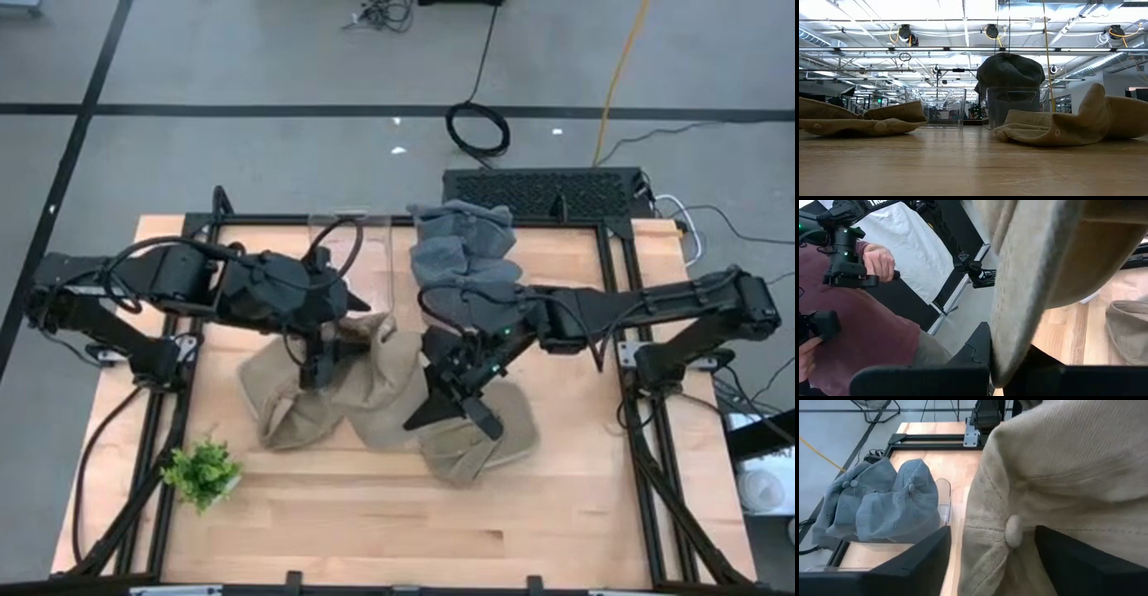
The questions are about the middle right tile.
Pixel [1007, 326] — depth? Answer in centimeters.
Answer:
7.0cm
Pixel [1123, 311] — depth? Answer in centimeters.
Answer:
35.3cm
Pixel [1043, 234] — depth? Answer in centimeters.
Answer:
4.8cm
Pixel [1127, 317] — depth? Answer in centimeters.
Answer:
35.1cm
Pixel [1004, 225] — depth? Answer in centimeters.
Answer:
8.0cm
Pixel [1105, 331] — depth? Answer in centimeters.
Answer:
39.1cm
